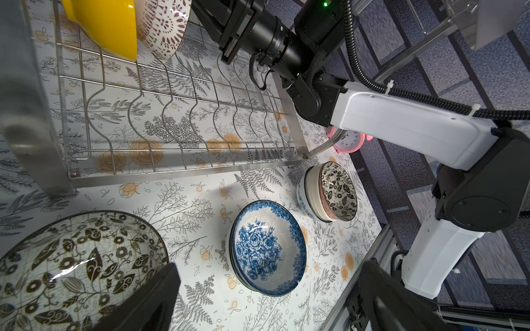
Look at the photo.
How far must the arm move sideways so the gripper is aligned with the glazed leaf-patterned bowl at (72, 272)?
A) right: 19.1 centimetres
B) left: 19.1 centimetres
B)
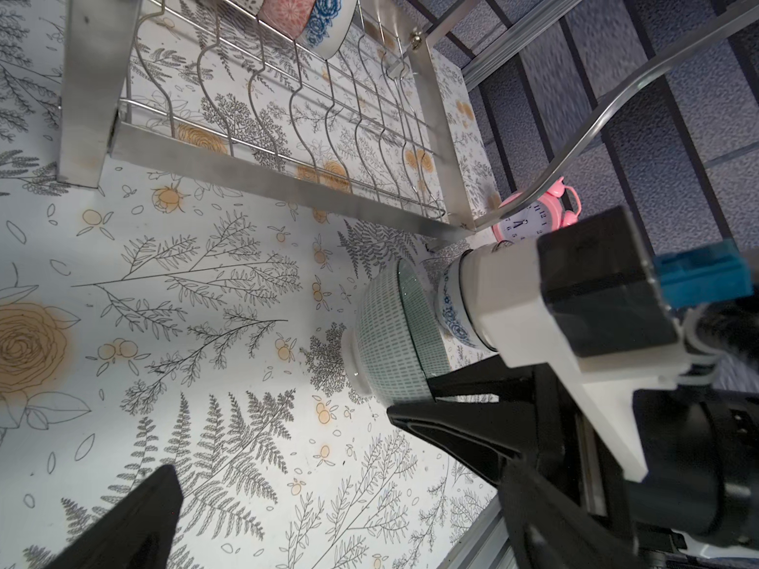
How far must the arm move sideways so the gripper is aligned with the rack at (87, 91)?
A) right: 10.8 centimetres
B) left: 10.8 centimetres
B)
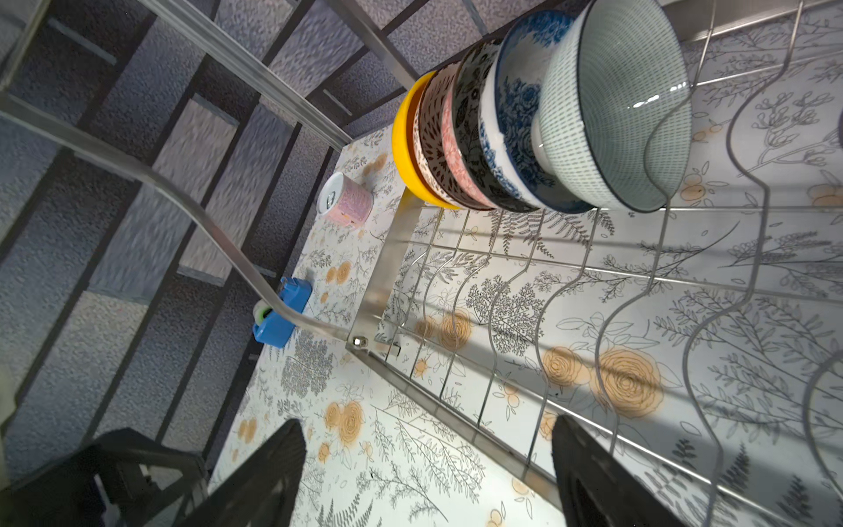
How far must the arm move sideways so the gripper is aligned with the pale green bowl at (615, 105)?
A) right: 12.0 centimetres
B) left: 12.0 centimetres
A)
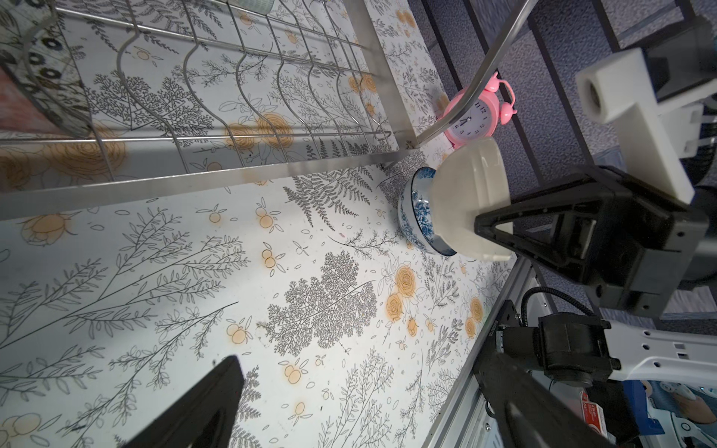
How far must the arm move sideways so the gripper is aligned with the blue-and-white bowl at (413, 217)?
A) left: 6.2 centimetres
B) right: 6.2 centimetres
B)
